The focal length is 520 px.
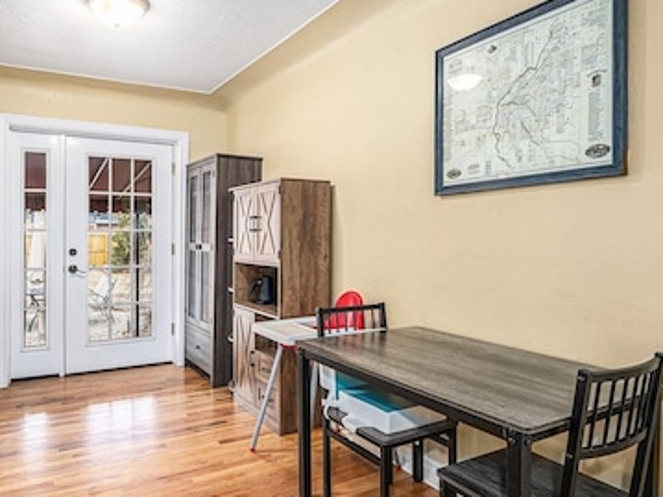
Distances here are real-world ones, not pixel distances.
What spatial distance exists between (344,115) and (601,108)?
1.65m

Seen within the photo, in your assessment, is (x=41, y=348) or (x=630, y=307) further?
(x=41, y=348)

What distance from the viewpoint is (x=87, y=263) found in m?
4.24

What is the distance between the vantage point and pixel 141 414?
337cm

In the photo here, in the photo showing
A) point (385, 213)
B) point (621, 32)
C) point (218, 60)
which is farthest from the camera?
point (218, 60)

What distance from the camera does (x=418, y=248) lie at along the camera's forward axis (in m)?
2.74

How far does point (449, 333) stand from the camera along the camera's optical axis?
2547 mm

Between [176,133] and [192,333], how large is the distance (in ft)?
5.90

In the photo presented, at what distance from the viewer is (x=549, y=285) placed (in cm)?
213

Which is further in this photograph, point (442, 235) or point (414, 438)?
point (442, 235)

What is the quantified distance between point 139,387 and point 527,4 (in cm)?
358

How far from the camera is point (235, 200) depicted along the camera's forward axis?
12.4 ft

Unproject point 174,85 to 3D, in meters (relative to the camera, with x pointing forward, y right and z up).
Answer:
(4.19, -1.33, 1.37)

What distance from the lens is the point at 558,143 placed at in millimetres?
2062

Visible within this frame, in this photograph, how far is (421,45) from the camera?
2686mm

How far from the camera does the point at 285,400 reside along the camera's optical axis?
3.16m

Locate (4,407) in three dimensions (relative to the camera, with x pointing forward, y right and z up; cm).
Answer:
(343, -229, -111)

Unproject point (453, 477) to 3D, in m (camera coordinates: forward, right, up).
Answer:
(1.77, 0.39, -0.75)

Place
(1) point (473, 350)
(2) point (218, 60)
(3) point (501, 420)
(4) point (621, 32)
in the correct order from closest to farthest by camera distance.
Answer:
(3) point (501, 420) < (4) point (621, 32) < (1) point (473, 350) < (2) point (218, 60)

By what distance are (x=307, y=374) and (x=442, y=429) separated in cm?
60

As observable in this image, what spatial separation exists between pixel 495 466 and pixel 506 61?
62.7 inches

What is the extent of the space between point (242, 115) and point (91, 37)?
1623 mm
